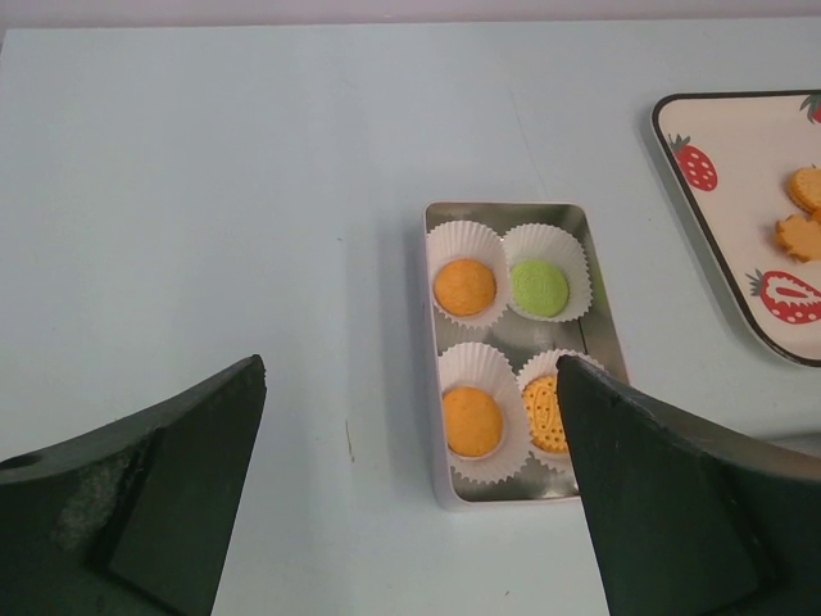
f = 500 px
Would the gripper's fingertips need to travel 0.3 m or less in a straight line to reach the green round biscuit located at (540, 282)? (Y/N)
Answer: Y
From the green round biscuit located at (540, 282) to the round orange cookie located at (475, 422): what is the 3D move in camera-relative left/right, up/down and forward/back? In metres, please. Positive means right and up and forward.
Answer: [-0.052, -0.089, -0.045]
